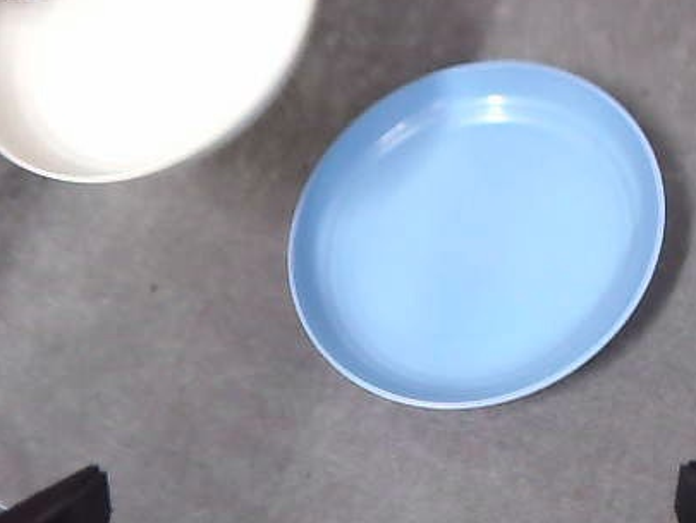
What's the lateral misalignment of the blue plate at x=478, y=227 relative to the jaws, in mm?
Right by 47 mm.
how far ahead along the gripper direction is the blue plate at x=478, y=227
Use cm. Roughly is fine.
30 cm.
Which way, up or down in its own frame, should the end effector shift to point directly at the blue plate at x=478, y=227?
Down.
